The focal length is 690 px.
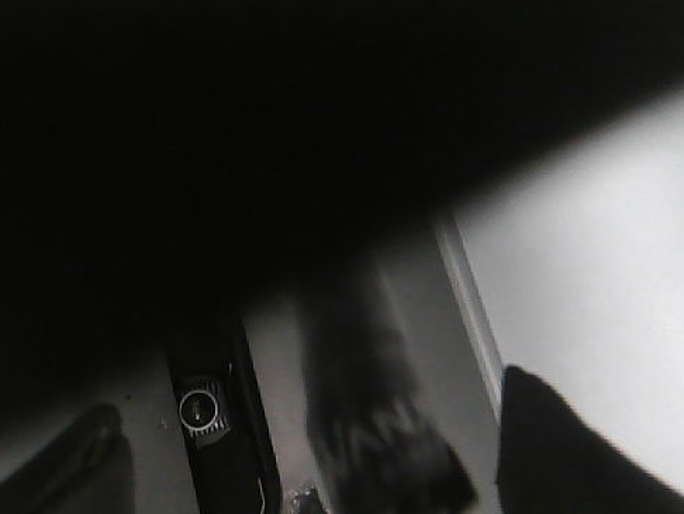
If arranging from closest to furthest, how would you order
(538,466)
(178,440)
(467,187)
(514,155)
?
1. (538,466)
2. (514,155)
3. (467,187)
4. (178,440)

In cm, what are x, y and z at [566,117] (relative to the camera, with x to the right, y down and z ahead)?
(11.0, -6.9, 35.0)

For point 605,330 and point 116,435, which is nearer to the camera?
point 116,435

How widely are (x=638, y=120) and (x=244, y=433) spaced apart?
773mm

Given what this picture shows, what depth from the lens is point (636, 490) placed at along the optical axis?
3.29 inches

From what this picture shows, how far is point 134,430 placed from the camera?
78.6 cm

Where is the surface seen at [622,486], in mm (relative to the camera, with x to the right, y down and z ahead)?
(33, 27, 84)

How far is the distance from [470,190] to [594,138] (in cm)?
8.6

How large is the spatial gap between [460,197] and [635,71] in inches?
4.88

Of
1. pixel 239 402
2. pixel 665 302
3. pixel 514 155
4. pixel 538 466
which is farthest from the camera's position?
pixel 239 402

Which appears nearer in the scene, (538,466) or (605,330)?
(538,466)

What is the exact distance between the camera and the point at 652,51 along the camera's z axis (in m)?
0.310

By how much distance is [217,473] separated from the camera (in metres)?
0.915

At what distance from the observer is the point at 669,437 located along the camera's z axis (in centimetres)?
32.4

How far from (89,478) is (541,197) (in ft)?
1.022

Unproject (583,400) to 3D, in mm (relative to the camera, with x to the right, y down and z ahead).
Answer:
(122, 73, 359)

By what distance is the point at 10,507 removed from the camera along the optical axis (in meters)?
0.080

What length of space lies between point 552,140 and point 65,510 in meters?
0.319

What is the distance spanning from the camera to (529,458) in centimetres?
10.3

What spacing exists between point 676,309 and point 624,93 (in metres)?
0.099

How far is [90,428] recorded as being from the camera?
10.1 centimetres

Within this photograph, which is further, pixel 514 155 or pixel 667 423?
pixel 514 155

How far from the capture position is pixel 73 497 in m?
0.088
